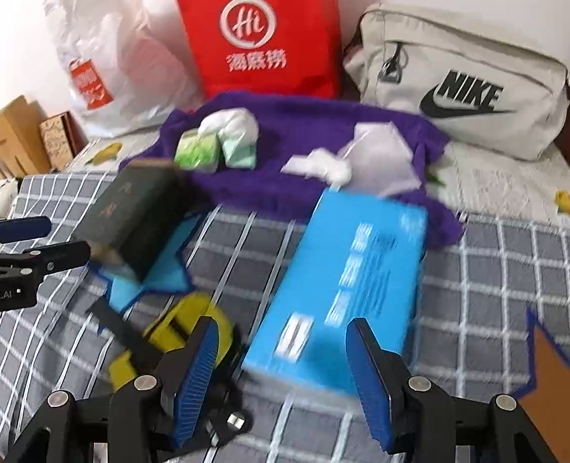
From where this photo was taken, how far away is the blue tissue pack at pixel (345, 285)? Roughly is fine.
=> Around 18 centimeters.
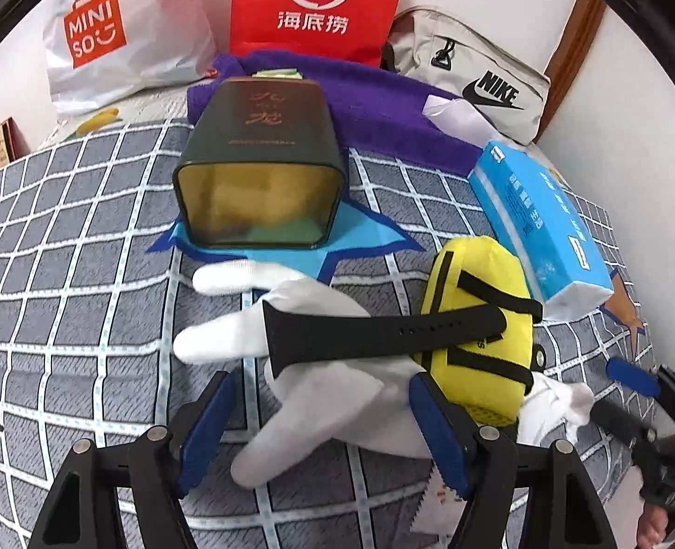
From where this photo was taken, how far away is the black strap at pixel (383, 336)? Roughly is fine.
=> Around 12 centimeters.
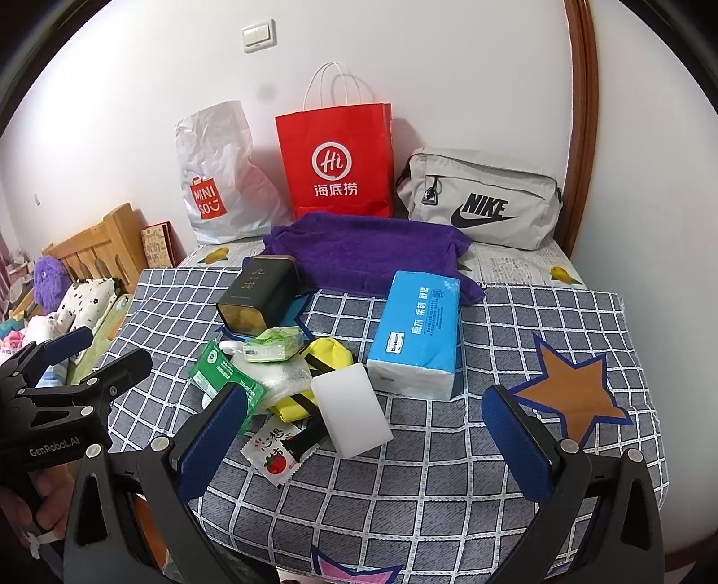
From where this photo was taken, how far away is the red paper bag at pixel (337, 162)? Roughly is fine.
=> Around 51 centimeters.
